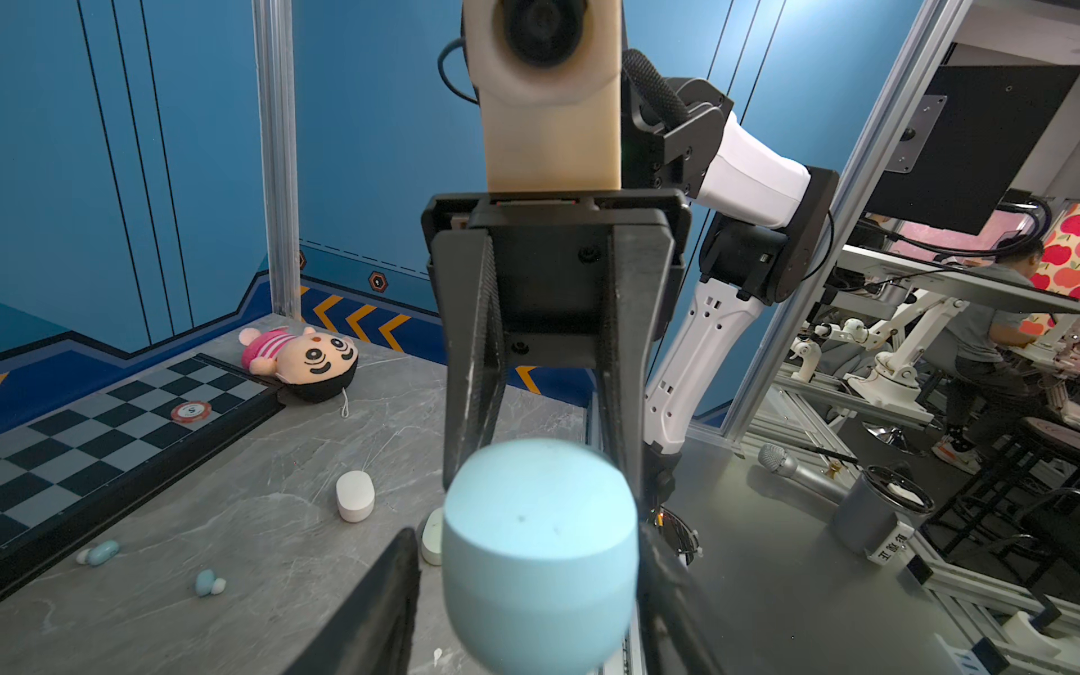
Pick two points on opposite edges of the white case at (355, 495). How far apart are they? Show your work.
True size: about 5.9 cm
Opposite edges: (351, 471), (360, 521)
Size in pixels = sqrt((360 - 351)^2 + (521 - 471)^2) = 51 px
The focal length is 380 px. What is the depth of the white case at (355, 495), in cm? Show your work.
Depth = focal length * true size / size in pixels = 380 * 5.9 / 51 = 44.0 cm
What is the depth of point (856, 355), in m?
1.099
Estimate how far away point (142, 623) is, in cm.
33.0
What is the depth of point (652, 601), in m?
0.080
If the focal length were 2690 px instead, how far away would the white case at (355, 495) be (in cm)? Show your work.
Depth = focal length * true size / size in pixels = 2690 * 5.9 / 51 = 311.2 cm
